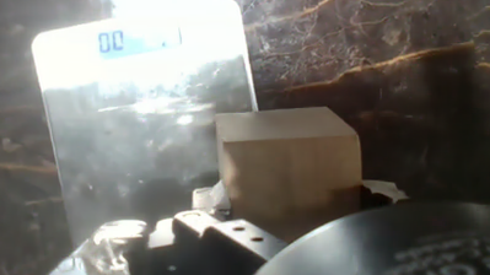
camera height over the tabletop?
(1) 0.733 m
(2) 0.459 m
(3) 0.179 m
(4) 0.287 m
4
